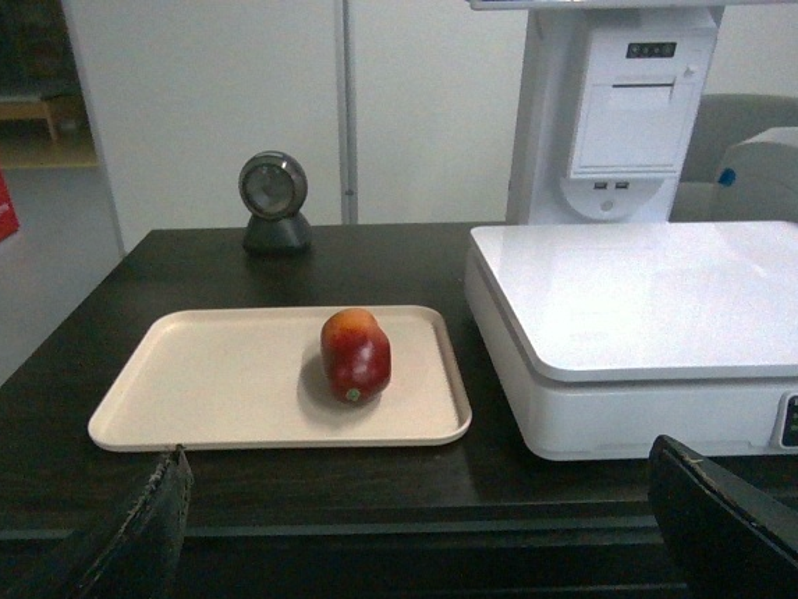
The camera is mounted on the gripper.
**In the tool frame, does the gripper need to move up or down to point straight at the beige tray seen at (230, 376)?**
down

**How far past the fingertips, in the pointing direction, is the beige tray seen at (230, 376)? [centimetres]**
~35.7 cm

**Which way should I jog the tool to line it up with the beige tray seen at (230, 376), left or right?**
left

